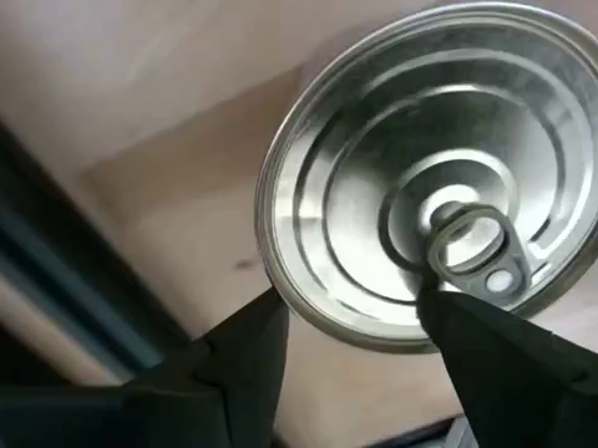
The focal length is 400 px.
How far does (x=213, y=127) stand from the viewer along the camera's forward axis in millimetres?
125

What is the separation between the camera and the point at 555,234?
11.0 centimetres

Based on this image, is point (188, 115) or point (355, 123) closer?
point (355, 123)

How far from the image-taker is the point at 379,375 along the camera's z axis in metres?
0.195

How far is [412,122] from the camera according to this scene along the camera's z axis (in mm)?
95

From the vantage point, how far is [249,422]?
2.81 inches

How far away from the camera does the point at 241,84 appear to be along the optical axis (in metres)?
0.119

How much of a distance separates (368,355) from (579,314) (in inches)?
4.01

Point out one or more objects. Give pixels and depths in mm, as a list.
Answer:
- can (452,168): 99 mm

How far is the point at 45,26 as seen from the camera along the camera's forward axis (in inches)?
4.28

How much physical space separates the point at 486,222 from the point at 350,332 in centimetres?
4.8

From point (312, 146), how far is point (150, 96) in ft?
0.177

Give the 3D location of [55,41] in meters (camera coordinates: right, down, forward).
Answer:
(-0.064, -0.048, 0.111)

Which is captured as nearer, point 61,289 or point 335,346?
point 61,289

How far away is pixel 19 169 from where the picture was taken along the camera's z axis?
0.122m

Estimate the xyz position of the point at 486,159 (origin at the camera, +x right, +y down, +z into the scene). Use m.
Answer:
(0.047, -0.016, 0.098)

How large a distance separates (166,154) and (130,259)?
0.044 metres
